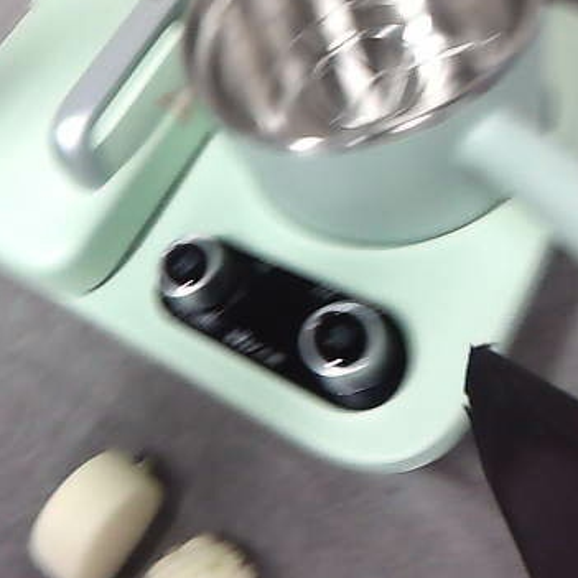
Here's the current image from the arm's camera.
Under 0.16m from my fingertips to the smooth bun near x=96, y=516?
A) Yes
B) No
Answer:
B
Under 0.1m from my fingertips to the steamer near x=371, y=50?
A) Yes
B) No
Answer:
B
